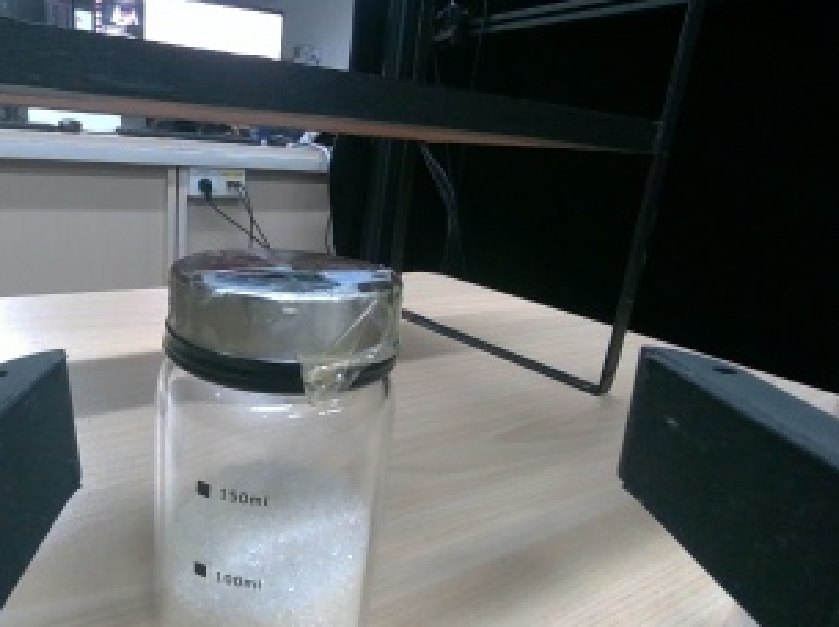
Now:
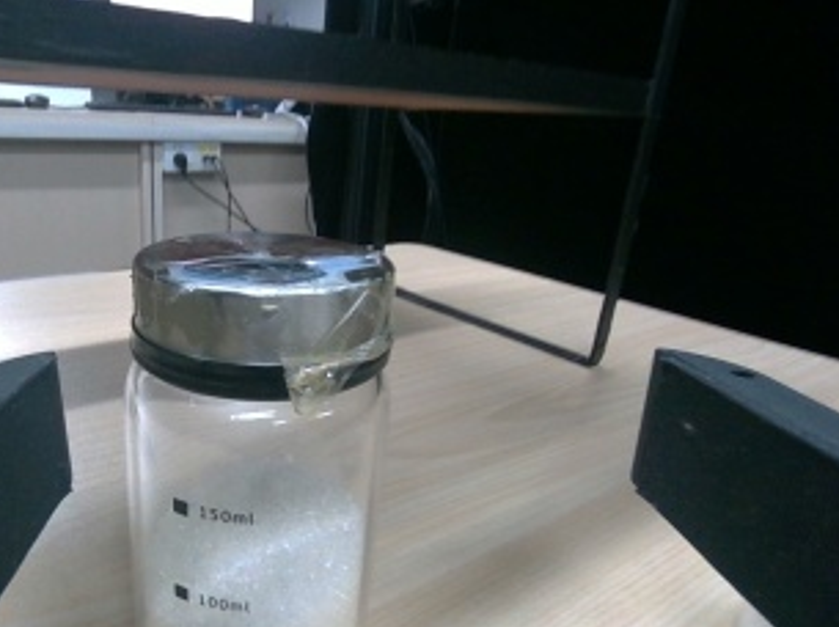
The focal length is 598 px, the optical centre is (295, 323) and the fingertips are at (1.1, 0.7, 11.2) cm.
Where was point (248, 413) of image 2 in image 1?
[267, 406]
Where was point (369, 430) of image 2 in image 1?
[376, 431]
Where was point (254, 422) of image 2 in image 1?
[272, 414]
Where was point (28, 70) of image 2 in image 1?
[79, 100]
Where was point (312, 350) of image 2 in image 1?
[325, 350]
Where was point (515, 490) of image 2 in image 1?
[517, 507]
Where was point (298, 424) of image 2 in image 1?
[311, 418]
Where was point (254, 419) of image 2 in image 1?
[272, 411]
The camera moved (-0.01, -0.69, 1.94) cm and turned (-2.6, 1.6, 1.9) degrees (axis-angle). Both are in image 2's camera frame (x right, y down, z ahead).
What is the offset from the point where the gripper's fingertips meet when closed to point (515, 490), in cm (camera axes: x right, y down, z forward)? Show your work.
Match in image 1: (517, 507)
Lens distortion: small
With the camera's turn undone = (517, 507) rotated by (2.6, -1.6, -1.9) degrees = (501, 469)
Disparity in y = 469 − 490 = -21 px
Pixels from centre = 469 − 323 = 146 px
Depth = (focal length × move down − pixels from centre × move ahead) ÷ disparity = (598 × (-0.69) − 146 × 1.94) ÷ (-21) = (-412.62 − 283.24) ÷ (-21) = -695.86 ÷ (-21) = 33.1 cm
Right of the camera = (x − centre x) × depth ÷ focal length = (515 − 295) × 33.1 ÷ 598 = 12.2 cm
Down from the camera = (y − centre y) × depth ÷ focal length = (490 − 323) × 33.1 ÷ 598 = 9.2 cm
Offset = (right, down, depth) − fingertips = (12.2, 9.2, 33.1) − (1.1, 0.7, 11.2) = (11.1, 8.5, 21.9) cm
Between the fingers? no
